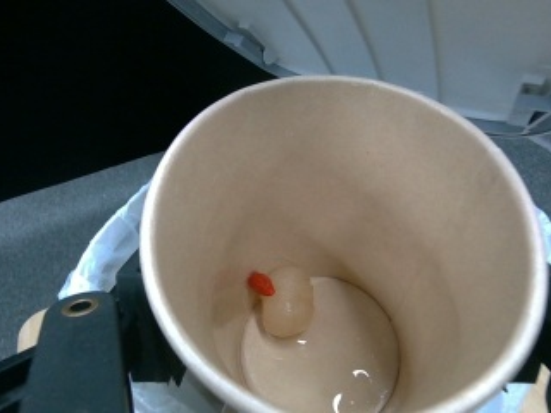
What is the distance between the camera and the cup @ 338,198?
138mm

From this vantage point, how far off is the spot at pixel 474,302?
84mm

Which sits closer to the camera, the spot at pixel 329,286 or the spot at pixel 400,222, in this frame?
the spot at pixel 400,222

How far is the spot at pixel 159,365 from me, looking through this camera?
76mm

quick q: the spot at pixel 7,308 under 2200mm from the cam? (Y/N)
Y

